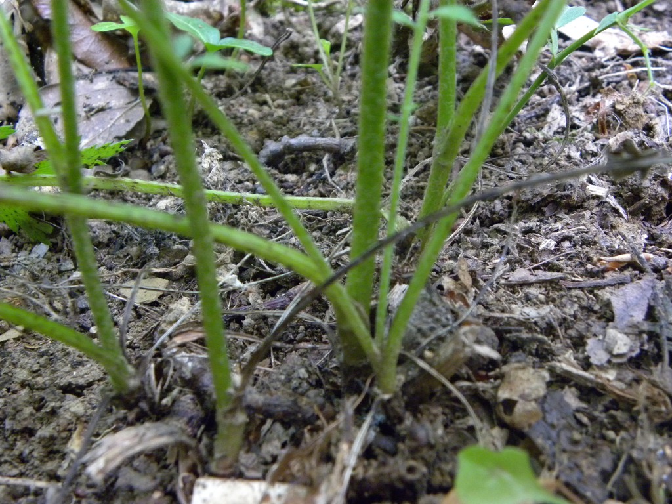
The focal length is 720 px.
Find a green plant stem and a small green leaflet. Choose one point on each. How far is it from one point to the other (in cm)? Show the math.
Green plant stem: at (141, 88), depth ≈ 31.0 cm
Small green leaflet: at (87, 157), depth ≈ 27.2 cm
Gap across the image ≈ 3.6 cm
Depth gap = 31.0 - 27.2 = 3.8 cm
Total distance = √(gap across the image² + depth gap²) = √(3.6² + 3.8²) = 5.2 cm
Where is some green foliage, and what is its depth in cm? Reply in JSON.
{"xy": [214, 35], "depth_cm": 26.7}
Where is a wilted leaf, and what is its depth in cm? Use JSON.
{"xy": [92, 110], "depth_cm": 33.6}
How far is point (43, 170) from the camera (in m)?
0.264
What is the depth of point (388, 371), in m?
0.199
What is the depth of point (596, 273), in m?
0.246
